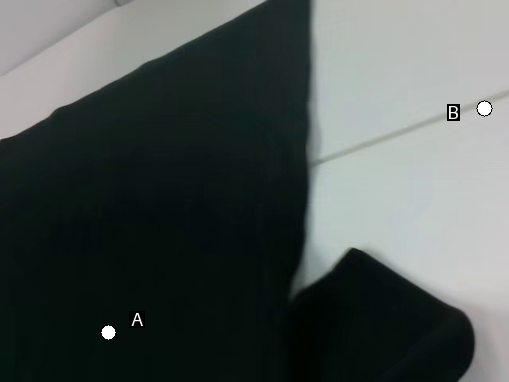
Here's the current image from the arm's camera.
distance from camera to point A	0.36 m
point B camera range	0.31 m
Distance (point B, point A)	0.30 m
